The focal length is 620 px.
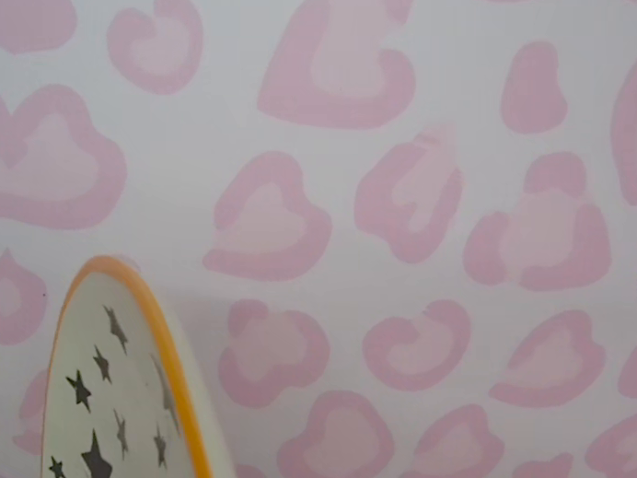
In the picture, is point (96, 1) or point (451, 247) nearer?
point (96, 1)

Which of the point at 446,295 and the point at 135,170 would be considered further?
the point at 446,295

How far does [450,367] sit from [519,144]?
0.385 feet

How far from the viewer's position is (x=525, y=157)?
31.7 centimetres

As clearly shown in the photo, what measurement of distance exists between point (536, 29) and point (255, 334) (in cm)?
18.6

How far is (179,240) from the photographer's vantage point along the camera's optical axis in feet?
1.001

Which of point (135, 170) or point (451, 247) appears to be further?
point (451, 247)

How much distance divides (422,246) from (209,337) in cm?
12.0

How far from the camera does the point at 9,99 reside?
273 millimetres

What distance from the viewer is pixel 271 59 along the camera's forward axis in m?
0.285

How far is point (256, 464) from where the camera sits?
0.359 metres

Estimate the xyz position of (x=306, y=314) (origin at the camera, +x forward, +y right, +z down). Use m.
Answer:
(0.329, -0.007, 0.039)

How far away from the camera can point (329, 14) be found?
28.3 cm

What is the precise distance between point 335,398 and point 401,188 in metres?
0.118

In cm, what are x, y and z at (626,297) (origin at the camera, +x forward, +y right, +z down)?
(35.1, 16.5, 3.3)

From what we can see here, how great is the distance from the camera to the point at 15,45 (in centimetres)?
26.7

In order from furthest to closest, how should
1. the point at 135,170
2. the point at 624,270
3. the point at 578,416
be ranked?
the point at 578,416 > the point at 624,270 > the point at 135,170

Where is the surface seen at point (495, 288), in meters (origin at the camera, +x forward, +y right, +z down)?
(0.339, 0.092, 0.027)

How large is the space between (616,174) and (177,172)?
0.699 feet

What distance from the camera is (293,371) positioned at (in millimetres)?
340

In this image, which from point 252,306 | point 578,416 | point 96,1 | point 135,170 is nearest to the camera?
point 96,1

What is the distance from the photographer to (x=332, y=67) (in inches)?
11.42

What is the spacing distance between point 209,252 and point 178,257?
1.6 cm
